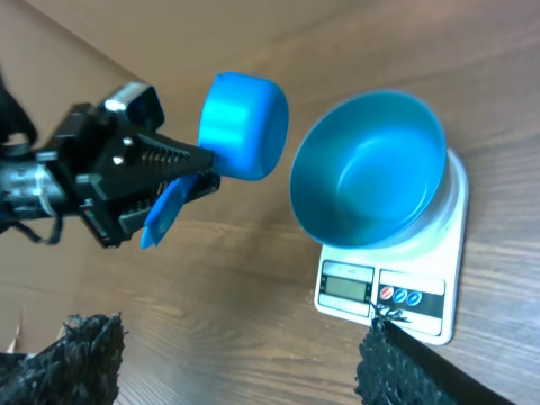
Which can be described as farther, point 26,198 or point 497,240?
point 497,240

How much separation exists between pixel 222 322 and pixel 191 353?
0.267ft

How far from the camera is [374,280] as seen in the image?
16.13 inches

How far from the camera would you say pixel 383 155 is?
42.5 cm

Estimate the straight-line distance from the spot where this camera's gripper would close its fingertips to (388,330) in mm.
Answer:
35

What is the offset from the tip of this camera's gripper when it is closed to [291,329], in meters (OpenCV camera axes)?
(0.034, 0.130, 0.383)

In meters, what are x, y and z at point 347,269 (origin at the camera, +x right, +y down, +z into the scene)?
(0.089, 0.078, 0.433)

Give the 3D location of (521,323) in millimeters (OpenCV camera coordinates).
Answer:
(220, 106, 332)

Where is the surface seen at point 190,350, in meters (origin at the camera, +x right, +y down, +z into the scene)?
(-0.128, 0.238, 0.581)

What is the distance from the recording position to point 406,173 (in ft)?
1.312

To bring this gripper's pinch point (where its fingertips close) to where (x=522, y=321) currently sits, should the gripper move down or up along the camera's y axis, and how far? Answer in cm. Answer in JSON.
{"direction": "down", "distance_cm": 7.0}

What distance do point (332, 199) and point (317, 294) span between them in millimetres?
117

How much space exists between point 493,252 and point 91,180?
14.28 inches

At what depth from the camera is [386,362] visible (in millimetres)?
84

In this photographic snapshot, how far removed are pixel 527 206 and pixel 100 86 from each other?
92.4cm

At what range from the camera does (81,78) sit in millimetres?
873

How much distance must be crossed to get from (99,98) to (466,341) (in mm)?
927

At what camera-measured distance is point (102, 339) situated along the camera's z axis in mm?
79

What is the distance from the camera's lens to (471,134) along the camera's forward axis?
0.415m

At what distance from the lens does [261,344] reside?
499mm

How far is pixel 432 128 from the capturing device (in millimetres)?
346

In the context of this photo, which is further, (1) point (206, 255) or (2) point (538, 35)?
(1) point (206, 255)

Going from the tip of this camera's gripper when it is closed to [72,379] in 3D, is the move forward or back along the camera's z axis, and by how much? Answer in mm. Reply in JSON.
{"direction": "back", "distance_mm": 29}

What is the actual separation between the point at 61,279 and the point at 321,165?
0.802 m

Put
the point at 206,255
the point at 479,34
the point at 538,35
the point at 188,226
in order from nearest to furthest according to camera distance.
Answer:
1. the point at 538,35
2. the point at 479,34
3. the point at 206,255
4. the point at 188,226

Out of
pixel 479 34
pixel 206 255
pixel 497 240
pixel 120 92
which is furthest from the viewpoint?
pixel 206 255

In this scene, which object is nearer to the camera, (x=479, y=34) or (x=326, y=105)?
(x=479, y=34)
